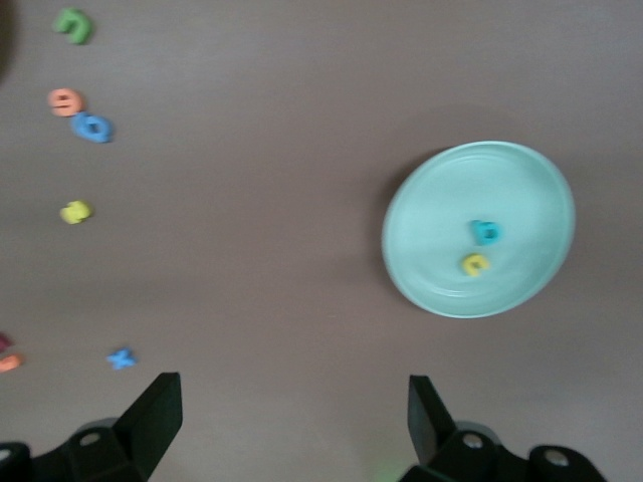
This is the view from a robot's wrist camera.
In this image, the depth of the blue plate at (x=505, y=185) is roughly 41.3 cm.
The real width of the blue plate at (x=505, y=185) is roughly 20.2 cm.
